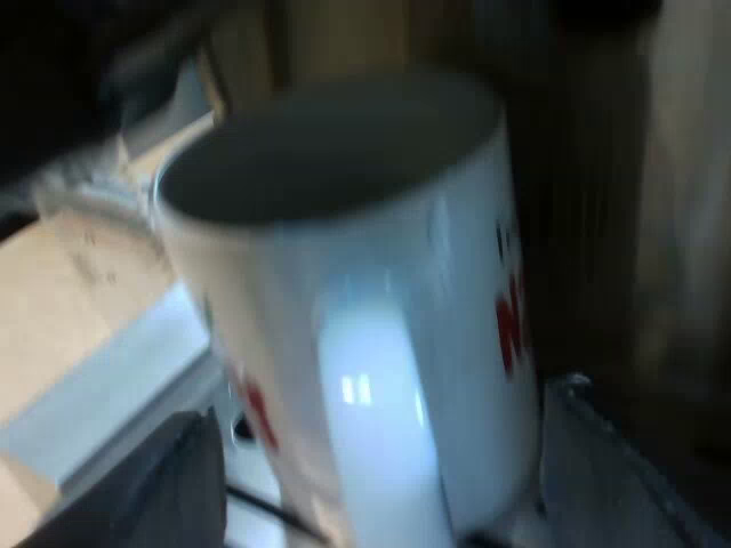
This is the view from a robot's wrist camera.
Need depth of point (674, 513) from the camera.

Close to 0.091 m.

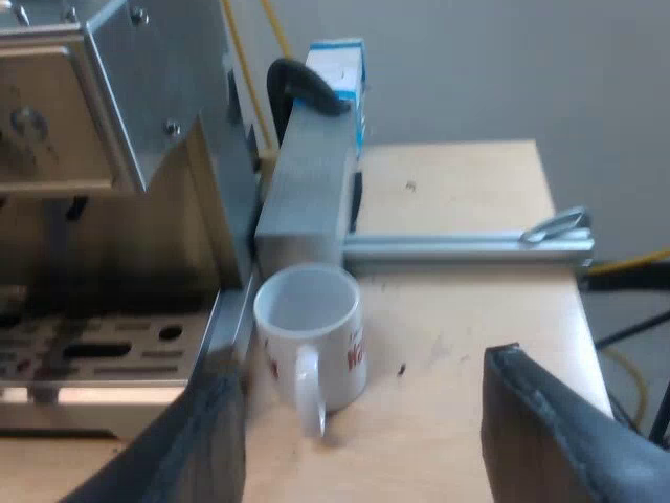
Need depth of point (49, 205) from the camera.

Close to 0.519 m.

